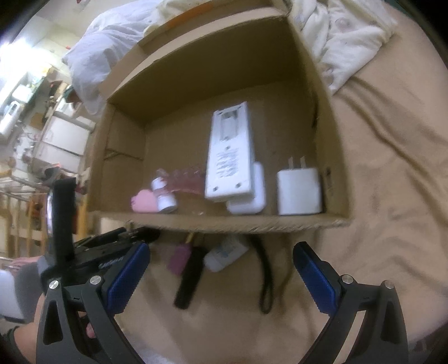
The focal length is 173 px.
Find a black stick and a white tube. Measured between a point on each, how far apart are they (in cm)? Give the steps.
Black stick: at (190, 280), depth ≈ 18.9 cm
White tube: at (224, 256), depth ≈ 16.9 cm
Offset in the image plane ≈ 5.8 cm
Depth offset = 18.9 - 16.9 = 2.0 cm
Total distance = √(offset in the image plane² + depth offset²) = √(5.8² + 2.0²) = 6.1 cm
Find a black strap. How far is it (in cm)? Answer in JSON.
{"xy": [266, 280], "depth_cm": 15.7}
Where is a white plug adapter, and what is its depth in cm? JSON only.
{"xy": [298, 192], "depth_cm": 14.6}
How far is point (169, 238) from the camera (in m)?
0.23
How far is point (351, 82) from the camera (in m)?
0.15
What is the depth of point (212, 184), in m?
0.16
